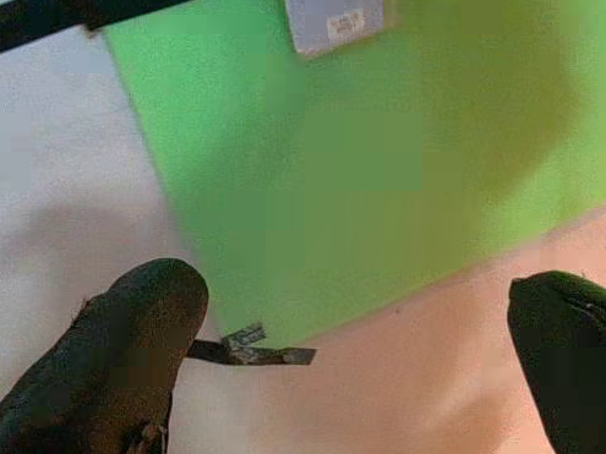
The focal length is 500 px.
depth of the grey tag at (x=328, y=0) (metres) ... 0.248
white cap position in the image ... No white cap in this image.
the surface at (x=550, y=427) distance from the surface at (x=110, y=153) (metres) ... 0.232
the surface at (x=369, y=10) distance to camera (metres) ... 0.263
